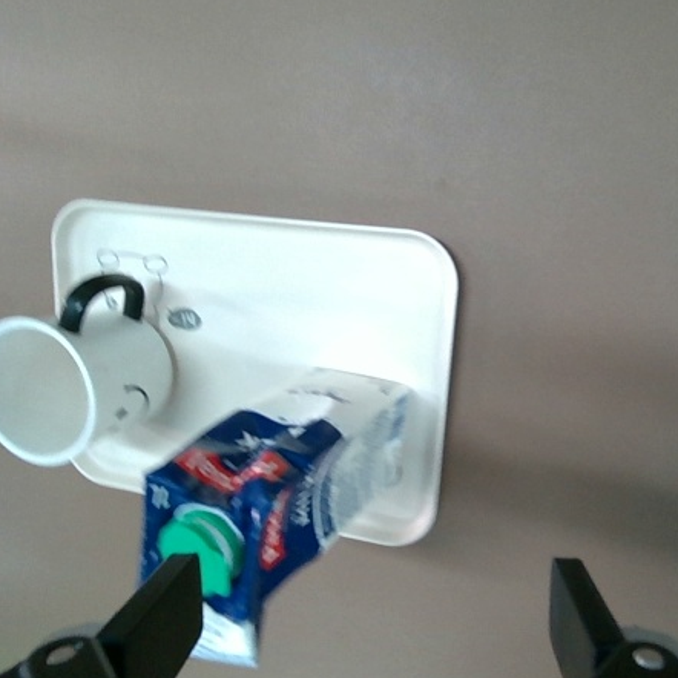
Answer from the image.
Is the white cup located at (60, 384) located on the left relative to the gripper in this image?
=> Yep.
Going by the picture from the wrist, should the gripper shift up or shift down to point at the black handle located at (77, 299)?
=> Up.
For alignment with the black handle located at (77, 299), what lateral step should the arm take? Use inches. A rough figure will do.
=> Left 8 in.
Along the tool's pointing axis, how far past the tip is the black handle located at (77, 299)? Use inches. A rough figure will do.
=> 9 in.
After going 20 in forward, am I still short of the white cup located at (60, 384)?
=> Nope.
